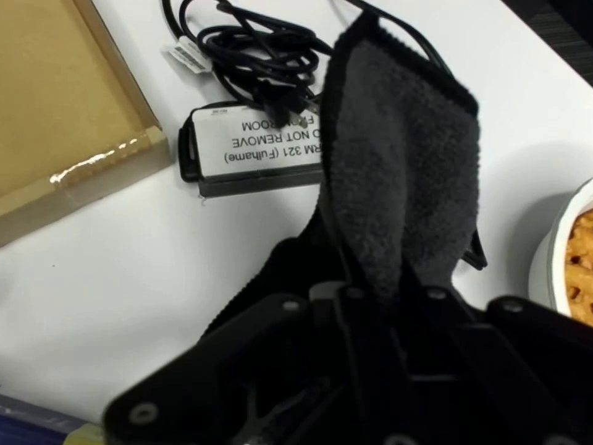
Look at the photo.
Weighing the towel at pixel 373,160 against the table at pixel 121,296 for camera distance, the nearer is the towel.
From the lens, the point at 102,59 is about 28.4 centimetres away.
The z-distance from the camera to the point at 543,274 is 27.2 centimetres.
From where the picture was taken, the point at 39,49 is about 27.9 centimetres away.
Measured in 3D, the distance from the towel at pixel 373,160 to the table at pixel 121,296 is 18.5 centimetres.
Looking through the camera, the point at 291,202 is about 29.3 centimetres away.
